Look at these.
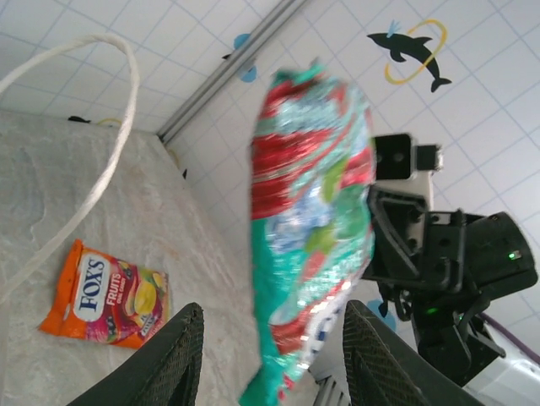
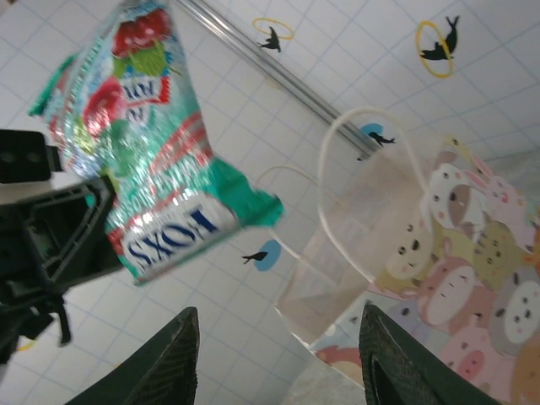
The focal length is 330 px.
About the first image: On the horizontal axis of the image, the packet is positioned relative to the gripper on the left.
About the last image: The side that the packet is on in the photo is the left.
